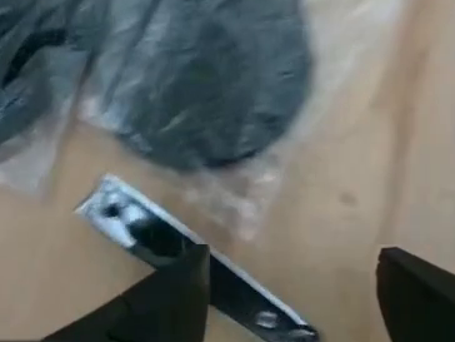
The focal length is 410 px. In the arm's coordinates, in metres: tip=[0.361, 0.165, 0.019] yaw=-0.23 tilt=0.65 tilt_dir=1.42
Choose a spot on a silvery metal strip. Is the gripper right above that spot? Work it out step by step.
Silvery metal strip: at (241, 302)
Where the gripper would land: (288, 267)
Offset right in the picture ≈ -0.014 m
Offset up in the picture ≈ -0.010 m
Picture right, in the arm's axes = (cos(yaw), sin(yaw)) = (cos(-0.23), sin(-0.23)) = (0.974, -0.228)
Picture up, in the arm's axes = (-sin(yaw), cos(yaw)) = (0.228, 0.974)
Move = offset right × picture right + offset up × picture up = -0.014 × (0.974, -0.228) + (-0.010) × (0.228, 0.974) = (-0.016, -0.007) m
New position = tip + move = (0.361, 0.165) + (-0.016, -0.007) = (0.345, 0.158) m
Distance to move = √((-0.016)² + (-0.007)²) = 0.017 m
Lined up (within 0.02 m)? 0.017 < 0.02, so yes
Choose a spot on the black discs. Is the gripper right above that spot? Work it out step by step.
Black discs: at (188, 57)
Where the gripper would land: (288, 267)
Offset right in the picture ≈ -0.033 m
Offset up in the picture ≈ 0.069 m
Picture right, in the arm's axes = (cos(yaw), sin(yaw)) = (cos(-0.23), sin(-0.23)) = (0.974, -0.228)
Picture up, in the arm's axes = (-sin(yaw), cos(yaw)) = (0.228, 0.974)
Move = offset right × picture right + offset up × picture up = -0.033 × (0.974, -0.228) + 0.069 × (0.228, 0.974) = (-0.016, 0.075) m
New position = tip + move = (0.361, 0.165) + (-0.016, 0.075) = (0.345, 0.240) m
Distance to move = √((-0.016)² + 0.075²) = 0.077 m
Lined up (within 0.02 m)? 0.077 ≥ 0.02, so no
